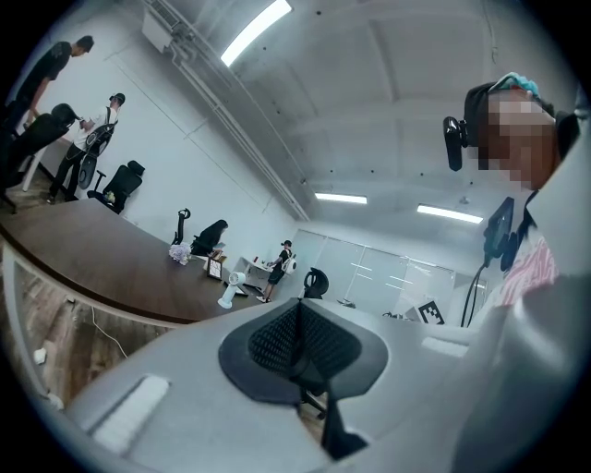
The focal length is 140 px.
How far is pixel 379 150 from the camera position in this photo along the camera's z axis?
2.339 m

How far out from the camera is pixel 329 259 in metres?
3.630

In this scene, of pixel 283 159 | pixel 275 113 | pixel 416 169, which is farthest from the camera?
pixel 283 159

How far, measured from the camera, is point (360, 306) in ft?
8.875

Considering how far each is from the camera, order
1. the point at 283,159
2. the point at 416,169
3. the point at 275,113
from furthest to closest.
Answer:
the point at 283,159
the point at 275,113
the point at 416,169

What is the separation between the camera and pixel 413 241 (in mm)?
2833

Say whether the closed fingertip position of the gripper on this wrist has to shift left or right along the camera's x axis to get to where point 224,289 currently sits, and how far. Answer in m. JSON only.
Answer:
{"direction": "left", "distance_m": 0.452}

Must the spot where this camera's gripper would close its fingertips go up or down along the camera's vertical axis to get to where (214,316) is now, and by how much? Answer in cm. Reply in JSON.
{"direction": "down", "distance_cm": 27.0}

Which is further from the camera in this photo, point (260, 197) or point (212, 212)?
point (260, 197)

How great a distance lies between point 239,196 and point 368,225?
11.254 feet

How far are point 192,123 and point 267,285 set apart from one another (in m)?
4.182

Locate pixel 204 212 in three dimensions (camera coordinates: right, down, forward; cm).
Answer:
(-192.6, -43.8, 255.3)

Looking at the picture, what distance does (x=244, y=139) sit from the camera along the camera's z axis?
2413 millimetres

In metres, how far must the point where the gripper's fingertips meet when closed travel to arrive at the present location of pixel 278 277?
3.713

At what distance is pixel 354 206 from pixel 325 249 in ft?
5.304

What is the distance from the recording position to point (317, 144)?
2.989 meters

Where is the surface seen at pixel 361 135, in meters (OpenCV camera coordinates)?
(1.252, -1.935, 2.288)

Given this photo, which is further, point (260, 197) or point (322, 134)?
point (260, 197)

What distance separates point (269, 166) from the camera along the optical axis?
287.5cm

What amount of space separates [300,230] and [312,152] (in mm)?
2387

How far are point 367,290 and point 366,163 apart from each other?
2864mm

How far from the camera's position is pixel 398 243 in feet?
9.834

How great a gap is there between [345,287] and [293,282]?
1.424m

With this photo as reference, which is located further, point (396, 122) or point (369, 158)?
point (369, 158)

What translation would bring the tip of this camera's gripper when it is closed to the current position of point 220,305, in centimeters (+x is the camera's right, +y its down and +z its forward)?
(-36.7, 28.1, 44.6)

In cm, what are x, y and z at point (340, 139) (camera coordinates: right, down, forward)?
(90.7, -200.7, 261.1)

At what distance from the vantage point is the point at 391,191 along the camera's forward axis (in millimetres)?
2916
